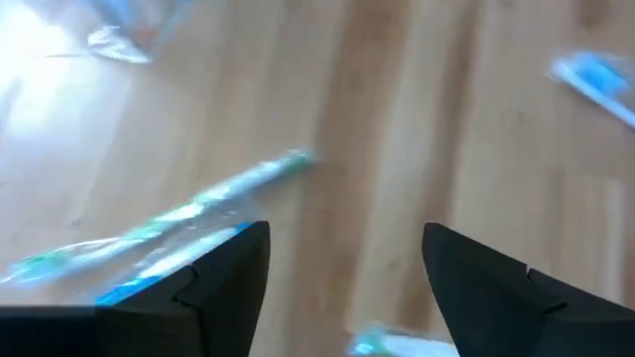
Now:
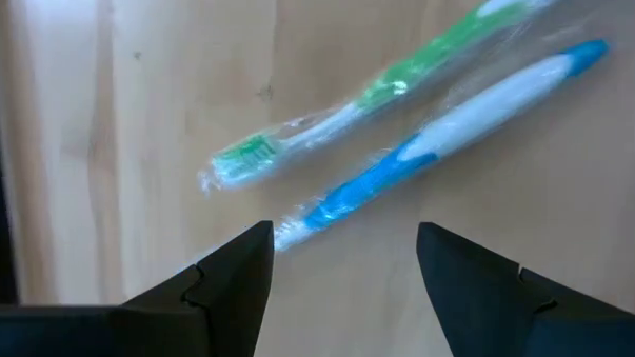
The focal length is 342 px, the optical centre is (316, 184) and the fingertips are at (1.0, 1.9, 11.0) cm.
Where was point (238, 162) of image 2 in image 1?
[29, 268]
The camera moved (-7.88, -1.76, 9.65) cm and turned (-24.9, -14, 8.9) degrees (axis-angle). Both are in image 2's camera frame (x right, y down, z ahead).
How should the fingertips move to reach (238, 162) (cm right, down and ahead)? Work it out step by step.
Same point in image 1: (29, 268)
Lens distortion: small
Without the rotation = (29, 268) rotated by (24.9, 14, -8.9) degrees = (158, 146)
Parallax in x = 158 − 238 = -80 px
Pixels from centre = 158 − 316 = -158 px
Depth = (focal length × move right − pixels from centre × move ahead) ÷ parallax = (342 × (-7.88) − (-158) × 9.65) ÷ (-80) = (-2694.96 − (-1524.7)) ÷ (-80) = -1170.26 ÷ (-80) = 14.6 cm
Right of the camera = (x − centre x) × depth ÷ focal length = (238 − 316) × 14.6 ÷ 342 = -3.3 cm
Down from the camera = (y − centre y) × depth ÷ focal length = (162 − 184) × 14.6 ÷ 342 = -0.9 cm
From the fingertips = (right, down, depth) − fingertips = (-3.3, -0.9, 14.6) − (1.0, 1.9, 11.0) = (-4.3, -2.8, 3.6) cm
Would closing now pinch that exact spot? no
